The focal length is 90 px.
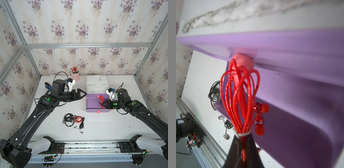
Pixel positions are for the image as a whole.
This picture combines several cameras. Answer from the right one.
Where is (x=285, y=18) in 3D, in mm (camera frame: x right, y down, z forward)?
(9, -23, 38)

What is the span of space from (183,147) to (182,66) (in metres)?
0.471

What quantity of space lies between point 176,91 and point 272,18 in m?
0.795

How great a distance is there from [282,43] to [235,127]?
0.068 metres

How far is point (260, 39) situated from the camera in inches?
1.74

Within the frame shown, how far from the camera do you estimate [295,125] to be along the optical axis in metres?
0.169

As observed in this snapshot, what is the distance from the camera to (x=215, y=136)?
1.146 ft

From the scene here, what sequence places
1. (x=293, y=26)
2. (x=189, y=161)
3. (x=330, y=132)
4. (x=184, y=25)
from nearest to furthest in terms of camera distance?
(x=293, y=26) < (x=184, y=25) < (x=330, y=132) < (x=189, y=161)

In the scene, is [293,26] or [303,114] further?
[303,114]

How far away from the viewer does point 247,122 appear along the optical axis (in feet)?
0.253

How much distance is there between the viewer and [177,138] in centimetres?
33.4

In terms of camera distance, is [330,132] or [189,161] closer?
[330,132]

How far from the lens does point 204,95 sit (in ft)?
1.389

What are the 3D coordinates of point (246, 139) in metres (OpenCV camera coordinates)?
(-0.011, 0.043, 0.077)

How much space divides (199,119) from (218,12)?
0.493m

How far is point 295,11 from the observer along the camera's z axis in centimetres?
3.7

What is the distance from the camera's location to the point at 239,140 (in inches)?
3.03

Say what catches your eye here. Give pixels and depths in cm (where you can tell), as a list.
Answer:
- purple bin (309, 123): 16.1 cm
- round pink knob (243, 62)
